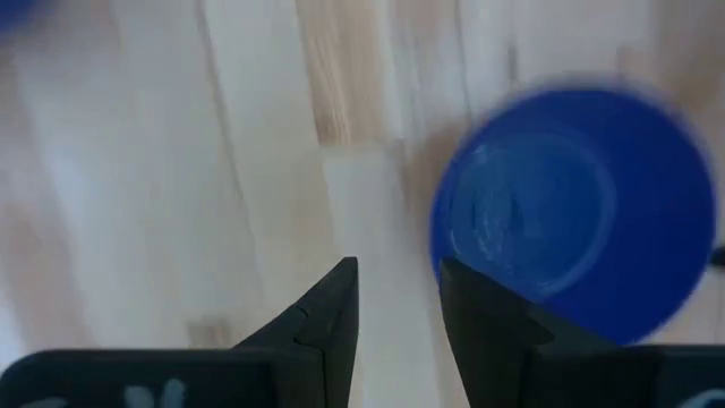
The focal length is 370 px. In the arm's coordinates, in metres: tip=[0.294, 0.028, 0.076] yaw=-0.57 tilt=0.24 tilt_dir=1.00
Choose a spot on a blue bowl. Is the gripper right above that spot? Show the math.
Blue bowl: at (574, 203)
Going straight down, the gripper lands at: (384, 225)
Gap right in the picture ≈ 0.095 m
Gap up in the picture ≈ 0.012 m
Picture right, in the arm's axes = (cos(yaw), sin(yaw)) = (cos(-0.57), sin(-0.57)) = (0.842, -0.540)
Picture up, in the arm's axes = (-sin(yaw), cos(yaw)) = (0.540, 0.842)
Move = gap right × picture right + gap up × picture up = 0.095 × (0.842, -0.540) + 0.012 × (0.540, 0.842) = (0.086, -0.041) m
New position = tip + move = (0.294, 0.028) + (0.086, -0.041) = (0.380, -0.013) m
Length of the move = √(0.086² + (-0.041)²) = 0.095 m
Lined up (within 0.02 m)? 0.095 ≥ 0.02, so no
